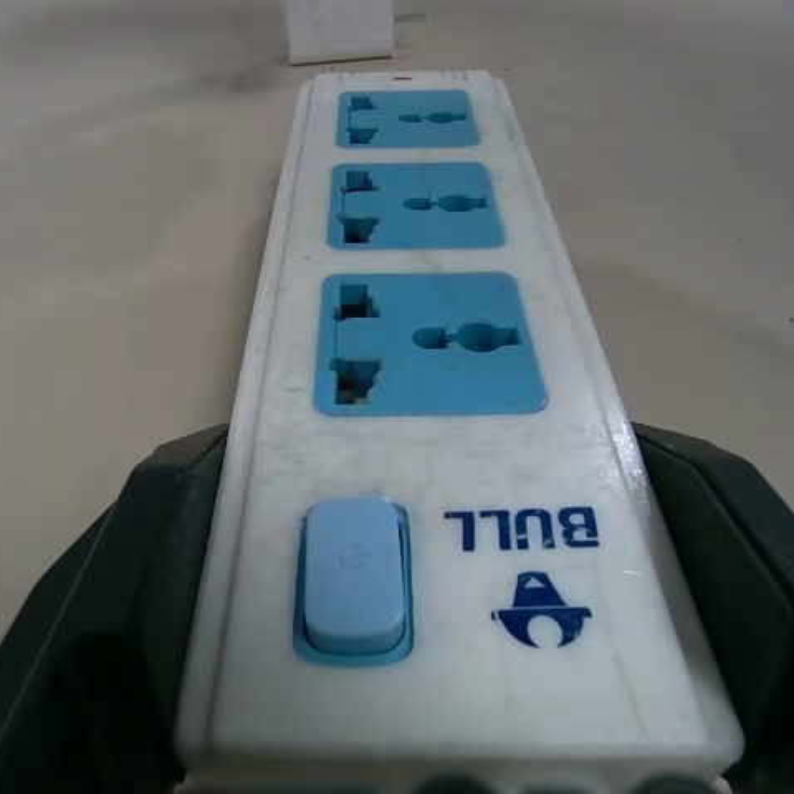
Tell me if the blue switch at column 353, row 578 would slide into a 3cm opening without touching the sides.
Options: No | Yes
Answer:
Yes
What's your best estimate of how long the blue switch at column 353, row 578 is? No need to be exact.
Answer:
2cm
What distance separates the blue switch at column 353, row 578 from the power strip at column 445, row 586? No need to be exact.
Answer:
1cm
